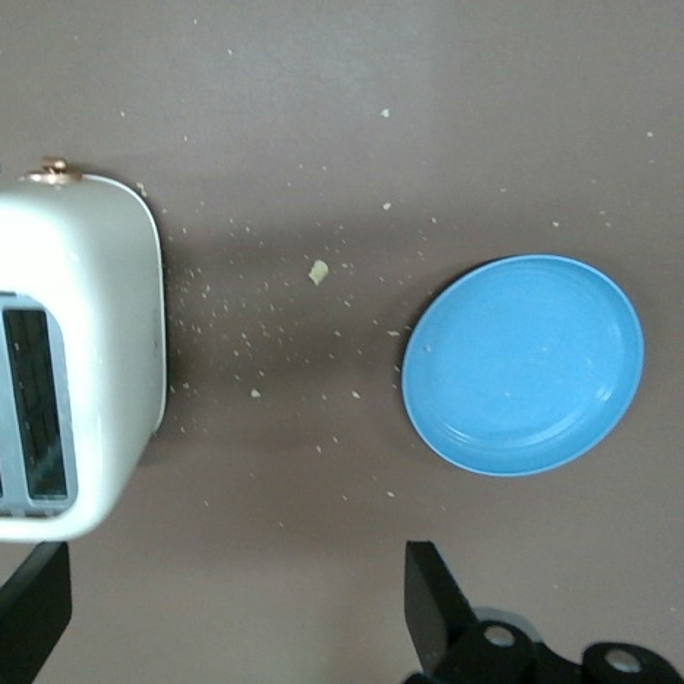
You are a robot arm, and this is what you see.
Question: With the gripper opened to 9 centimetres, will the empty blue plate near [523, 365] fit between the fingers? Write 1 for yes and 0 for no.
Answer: 0

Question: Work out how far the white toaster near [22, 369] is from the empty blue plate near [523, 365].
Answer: 39.4 centimetres

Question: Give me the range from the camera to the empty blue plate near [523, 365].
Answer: The camera is 48.6 centimetres from the empty blue plate near [523, 365].

